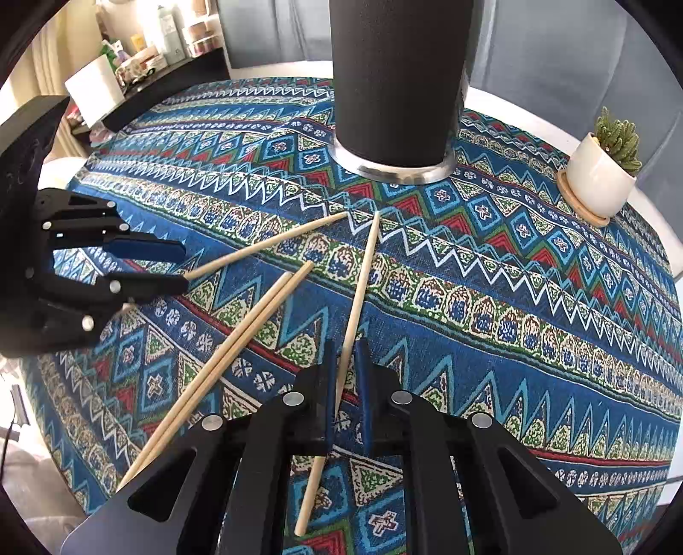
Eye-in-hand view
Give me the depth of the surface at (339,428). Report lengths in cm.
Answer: ~11.1 cm.
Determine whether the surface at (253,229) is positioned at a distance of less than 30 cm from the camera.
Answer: Yes.
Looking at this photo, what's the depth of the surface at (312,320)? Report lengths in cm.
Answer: ~13.9 cm.
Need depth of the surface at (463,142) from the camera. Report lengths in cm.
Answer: ~22.2 cm.
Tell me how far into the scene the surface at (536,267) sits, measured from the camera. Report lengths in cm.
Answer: ~14.8 cm.
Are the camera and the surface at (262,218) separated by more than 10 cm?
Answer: Yes.
